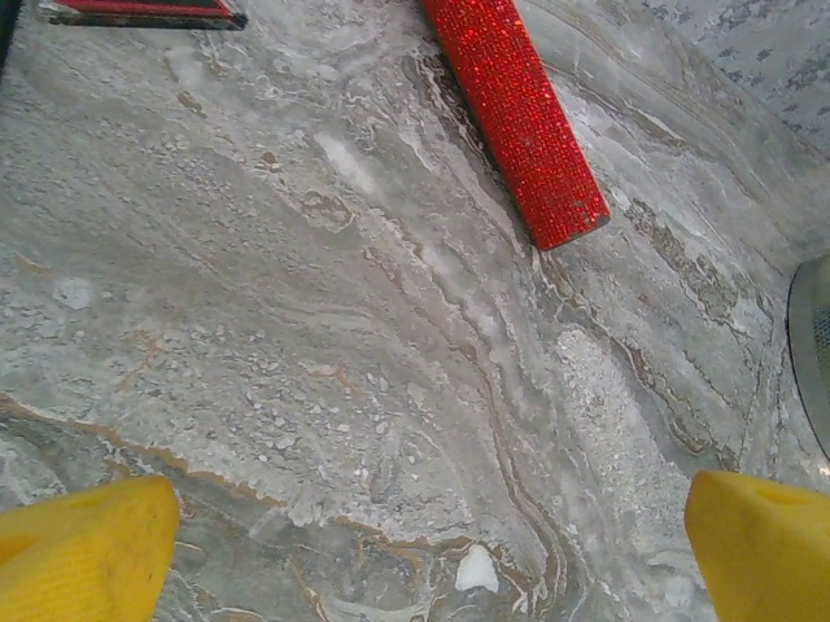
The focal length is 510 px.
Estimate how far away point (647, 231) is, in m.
0.33
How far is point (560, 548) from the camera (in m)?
0.23
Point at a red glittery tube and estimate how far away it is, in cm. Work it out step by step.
Pixel: (485, 39)
Opposite edges: (481, 127), (554, 93)
Apparent span = √((554 - 481)² + (127 - 93)²) = 81 px
Real span ≈ 3.7 cm
Depth = focal length × real span / apparent span = 510 × 3.7 / 81 = 23.3 cm
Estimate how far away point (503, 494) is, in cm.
22.2
